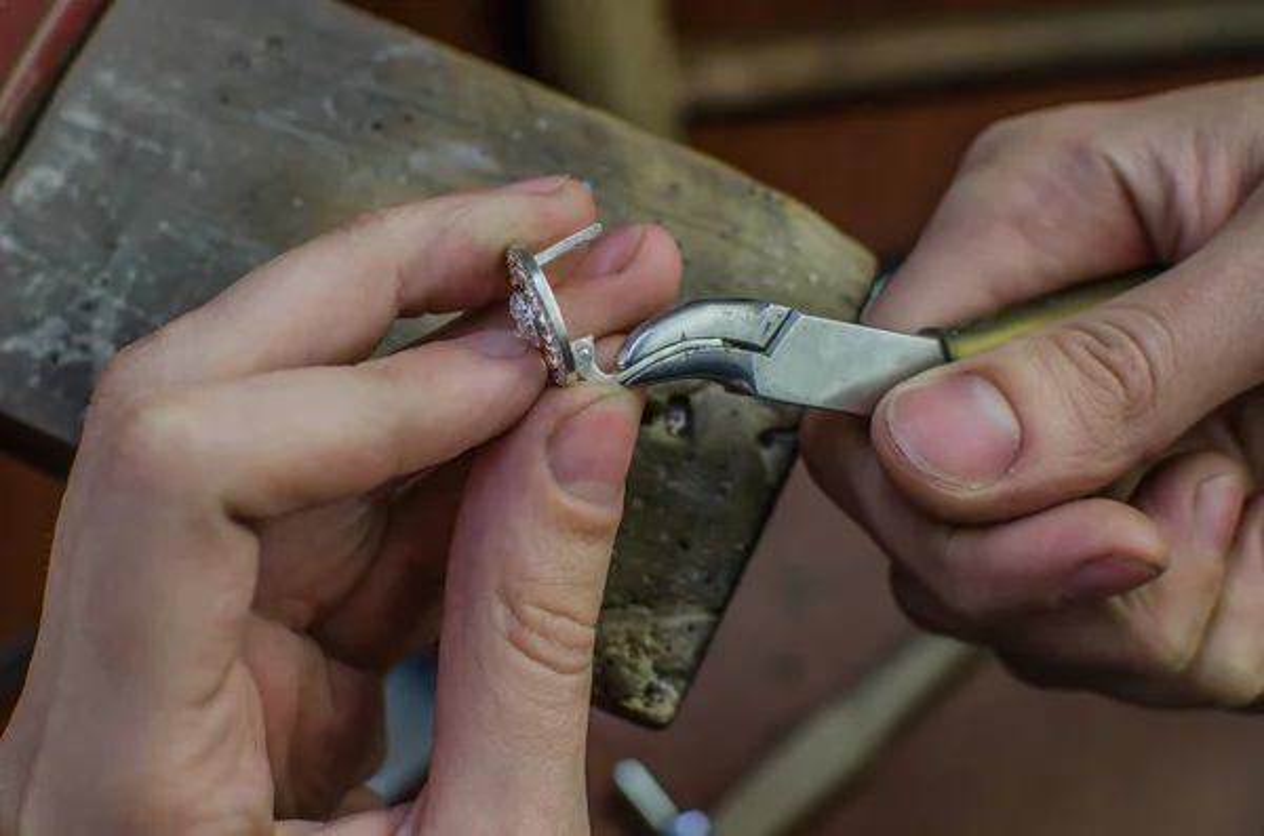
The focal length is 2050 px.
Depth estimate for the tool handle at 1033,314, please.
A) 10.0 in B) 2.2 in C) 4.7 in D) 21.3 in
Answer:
A
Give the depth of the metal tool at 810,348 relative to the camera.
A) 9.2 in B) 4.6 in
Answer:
A
